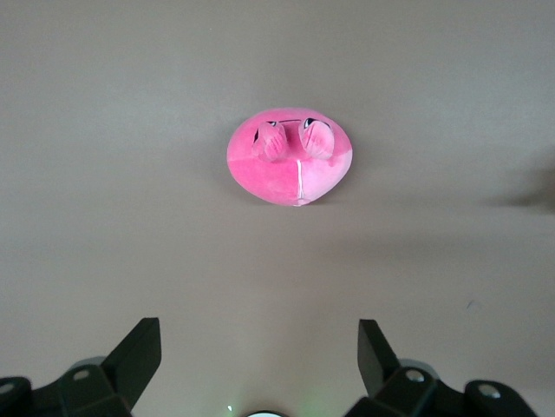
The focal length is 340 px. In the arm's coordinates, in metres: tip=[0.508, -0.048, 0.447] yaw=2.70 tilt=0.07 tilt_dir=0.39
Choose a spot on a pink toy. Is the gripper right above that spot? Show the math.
Pink toy: pixel (290, 155)
Spot straight below the gripper: (287, 211)
Gap right in the image ≈ 0.010 m
Gap up in the image ≈ 0.094 m
Image right, in the arm's axes = (cos(yaw), sin(yaw)) = (cos(2.70), sin(2.70)) = (-0.904, 0.427)
Image up, in the arm's axes = (-sin(yaw), cos(yaw)) = (-0.427, -0.904)
Move = gap right · image right + gap up · image up = 0.010 · (-0.904, 0.427) + 0.094 · (-0.427, -0.904) = (-0.049, -0.081) m
New position = tip + move = (0.508, -0.048) + (-0.049, -0.081) = (0.459, -0.129) m
Length of the move = √((-0.049)² + (-0.081)²) = 0.095 m
Lined up (within 0.02 m)? 0.095 ≥ 0.02, so no
